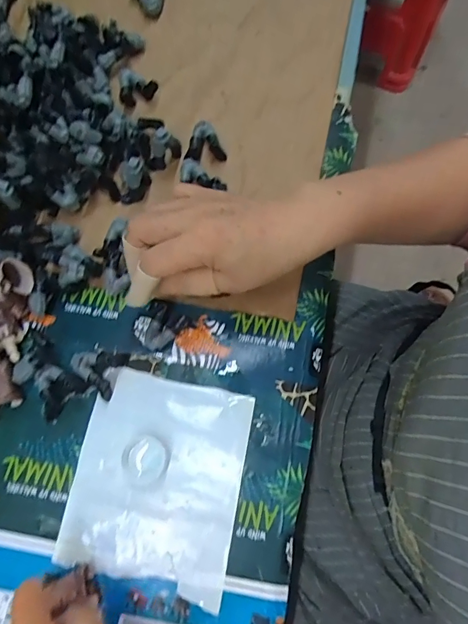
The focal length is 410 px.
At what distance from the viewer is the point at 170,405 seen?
318 millimetres

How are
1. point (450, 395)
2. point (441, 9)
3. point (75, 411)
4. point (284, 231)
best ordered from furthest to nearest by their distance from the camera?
point (441, 9), point (75, 411), point (284, 231), point (450, 395)

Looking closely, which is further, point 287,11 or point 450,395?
point 287,11

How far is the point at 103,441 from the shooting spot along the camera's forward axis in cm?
31.0

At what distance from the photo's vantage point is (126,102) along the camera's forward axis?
0.402 meters

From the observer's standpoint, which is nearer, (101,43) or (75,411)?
(75,411)

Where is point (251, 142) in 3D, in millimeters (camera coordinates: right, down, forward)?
(16, -159, 394)

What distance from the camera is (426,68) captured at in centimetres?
137.4

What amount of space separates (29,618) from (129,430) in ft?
0.401

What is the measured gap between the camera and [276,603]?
0.280 metres

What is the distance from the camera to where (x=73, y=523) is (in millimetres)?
296

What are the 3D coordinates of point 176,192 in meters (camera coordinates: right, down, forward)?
(-0.041, -0.086, 0.300)

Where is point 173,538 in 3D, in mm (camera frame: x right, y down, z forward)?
(-43, 162, 292)

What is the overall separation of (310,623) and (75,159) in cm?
47.8

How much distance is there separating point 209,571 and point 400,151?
1404mm

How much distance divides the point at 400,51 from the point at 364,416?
4.378 ft

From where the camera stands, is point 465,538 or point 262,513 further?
point 262,513

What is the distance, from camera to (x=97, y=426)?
1.029ft

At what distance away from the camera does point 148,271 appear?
0.273 metres

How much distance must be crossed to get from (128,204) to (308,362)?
0.695 ft

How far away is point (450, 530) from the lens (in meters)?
0.209

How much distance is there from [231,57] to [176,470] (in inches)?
15.47

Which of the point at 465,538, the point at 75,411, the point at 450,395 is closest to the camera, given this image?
the point at 465,538
